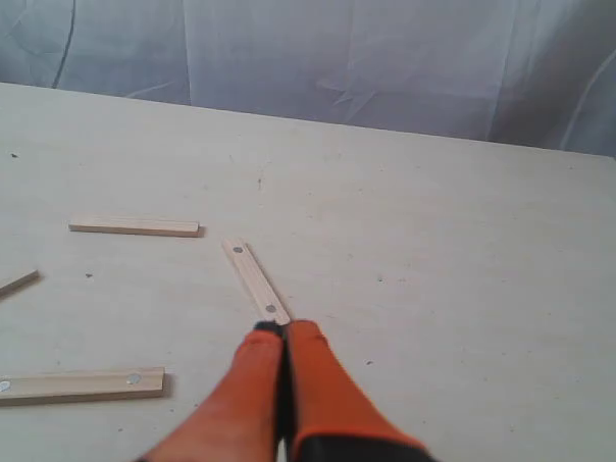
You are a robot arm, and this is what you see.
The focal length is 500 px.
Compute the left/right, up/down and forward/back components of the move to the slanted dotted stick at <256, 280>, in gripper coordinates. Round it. 2 centimeters left, then 11 centimeters down, then 26 centimeters forward
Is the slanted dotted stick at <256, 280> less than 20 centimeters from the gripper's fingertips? no
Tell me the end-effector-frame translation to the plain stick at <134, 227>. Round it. 13 centimeters left, then 9 centimeters down, then 32 centimeters forward
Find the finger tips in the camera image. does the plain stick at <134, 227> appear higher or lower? higher
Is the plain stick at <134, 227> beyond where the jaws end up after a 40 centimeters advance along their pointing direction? no
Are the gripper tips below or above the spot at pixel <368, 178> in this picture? below
